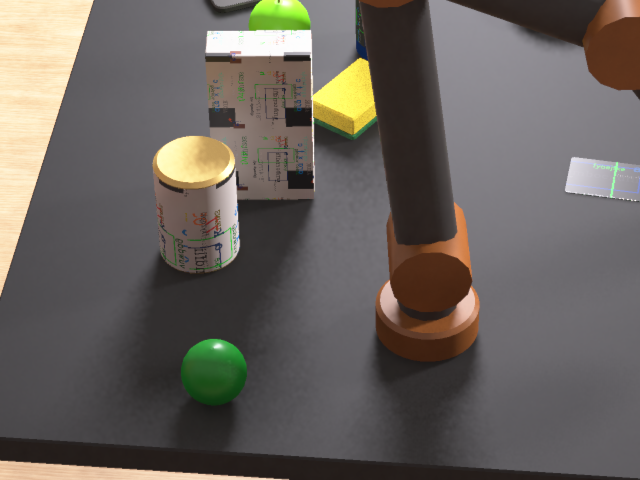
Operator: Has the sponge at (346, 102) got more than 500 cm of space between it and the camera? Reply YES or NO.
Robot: NO
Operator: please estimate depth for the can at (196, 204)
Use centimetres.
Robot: The can at (196, 204) sits about 189 cm away.
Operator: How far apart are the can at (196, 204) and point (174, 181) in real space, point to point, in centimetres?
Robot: Best guess: 3 cm.
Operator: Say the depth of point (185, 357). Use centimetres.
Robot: 181 cm or so.
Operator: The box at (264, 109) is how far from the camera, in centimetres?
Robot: Roughly 195 cm.
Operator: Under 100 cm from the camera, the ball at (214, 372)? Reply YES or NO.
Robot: NO
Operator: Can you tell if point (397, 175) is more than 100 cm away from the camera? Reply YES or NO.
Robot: YES
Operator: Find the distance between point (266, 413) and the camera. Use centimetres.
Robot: It's about 182 cm away.
